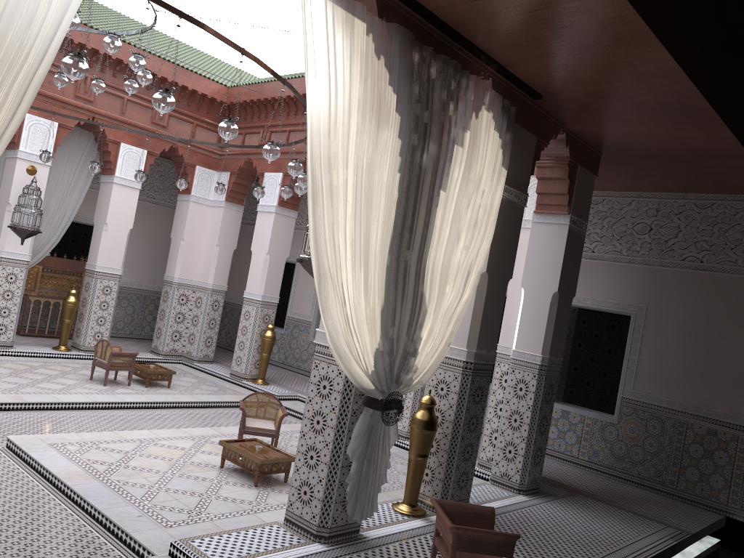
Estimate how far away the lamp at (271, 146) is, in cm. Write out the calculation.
Edge pixels: (282, 89), (277, 159)
Real size ≈ 30.0 cm
Size in pixels = √((282 - 277)² + (159 - 89)²) = 70 px
Focal length ≈ 640 px
Distance = focal length · real size / size in pixels = 640 · 30.0 / 70 = 274.3 cm
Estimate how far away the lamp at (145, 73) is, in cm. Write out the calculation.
Edge pixels: (149, 35), (149, 85)
Real size ≈ 25.4 cm
Size in pixels = 85 - 35 = 50 px
Distance = focal length · real size / size in pixels = 640 · 25.4 / 50 = 325.1 cm
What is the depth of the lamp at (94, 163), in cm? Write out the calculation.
Edge pixels: (103, 127), (92, 174)
Real size ≈ 33.9 cm
Size in pixels = √((103 - 92)² + (174 - 127)²) = 48 px
Distance = focal length · real size / size in pixels = 640 · 33.9 / 48 = 452.0 cm
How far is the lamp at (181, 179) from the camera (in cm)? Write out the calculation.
Edge pixels: (190, 141), (187, 188)
Real size ≈ 33.2 cm
Size in pixels = √((190 - 187)² + (188 - 141)²) = 47 px
Distance = focal length · real size / size in pixels = 640 · 33.2 / 47 = 452.1 cm
